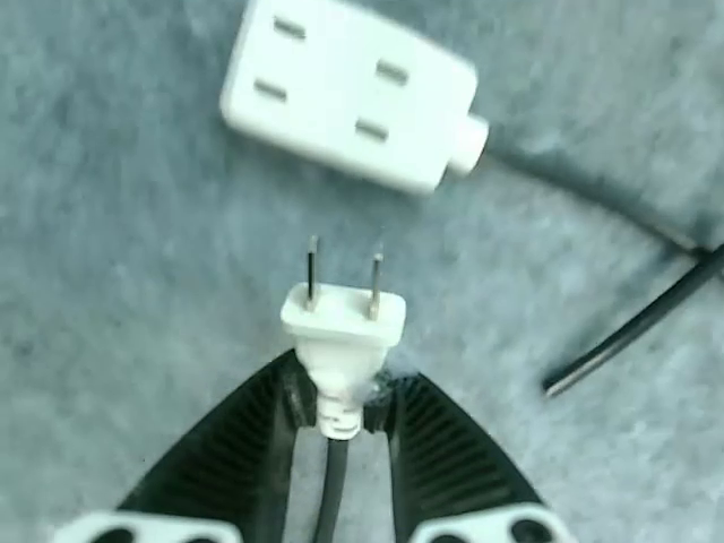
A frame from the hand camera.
Out of the surface at column 57, row 301 and the socket block at column 352, row 95, the one further from the camera is the surface at column 57, row 301.
Of the plug at column 342, row 322 and the surface at column 146, row 120, the more remote from the camera is the surface at column 146, row 120.
In this image, the depth of the surface at column 415, row 275 is roughly 13 cm.
The surface at column 34, row 19 sits 12 cm from the camera.
The actual distance between the plug at column 342, row 322 and the surface at column 146, row 120 is close to 7 cm.
